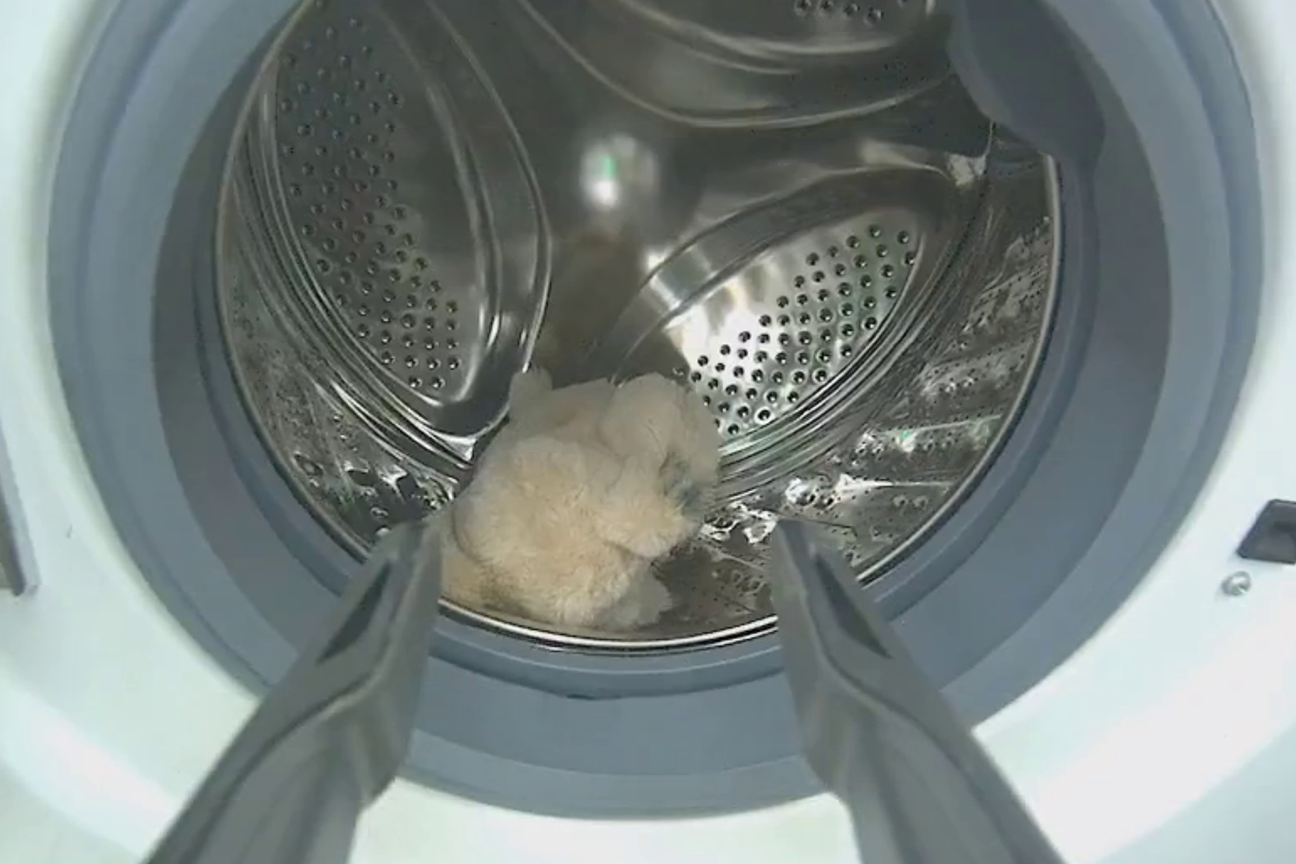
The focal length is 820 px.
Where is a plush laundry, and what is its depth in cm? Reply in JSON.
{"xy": [585, 500], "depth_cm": 42.3}
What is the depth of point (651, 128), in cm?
53.6
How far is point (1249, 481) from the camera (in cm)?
25.2
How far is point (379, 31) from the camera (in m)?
0.49
